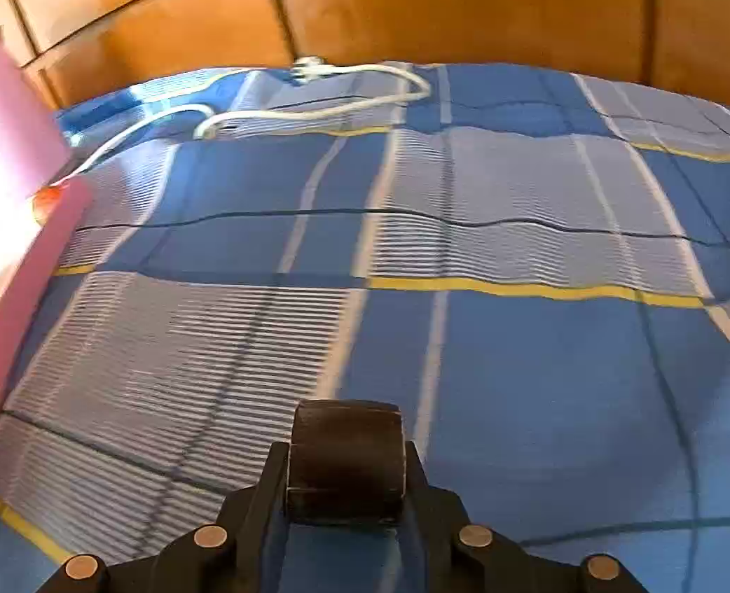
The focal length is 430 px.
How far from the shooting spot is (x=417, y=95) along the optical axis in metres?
0.33

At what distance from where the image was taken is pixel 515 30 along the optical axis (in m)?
0.36

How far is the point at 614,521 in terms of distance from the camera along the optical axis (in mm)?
100

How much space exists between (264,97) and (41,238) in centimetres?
25.1

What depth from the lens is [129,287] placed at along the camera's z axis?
0.22m

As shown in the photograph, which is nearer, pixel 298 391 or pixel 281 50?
pixel 298 391

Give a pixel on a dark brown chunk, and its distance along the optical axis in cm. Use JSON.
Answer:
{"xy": [347, 460], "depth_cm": 9.3}

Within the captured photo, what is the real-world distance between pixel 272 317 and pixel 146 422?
0.236 ft

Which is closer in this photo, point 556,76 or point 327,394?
point 327,394

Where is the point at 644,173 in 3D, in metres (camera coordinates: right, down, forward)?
(0.179, -0.083, 0.227)

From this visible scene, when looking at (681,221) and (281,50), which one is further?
(281,50)

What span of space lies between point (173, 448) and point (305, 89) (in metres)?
0.35

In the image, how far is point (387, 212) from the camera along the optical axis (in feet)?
0.76

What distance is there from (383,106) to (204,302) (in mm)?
217

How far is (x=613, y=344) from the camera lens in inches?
5.92

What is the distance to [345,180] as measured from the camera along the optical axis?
25.9 centimetres

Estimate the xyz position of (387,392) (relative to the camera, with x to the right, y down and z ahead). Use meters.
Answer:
(0.008, 0.034, 0.152)

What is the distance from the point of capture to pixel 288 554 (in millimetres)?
112
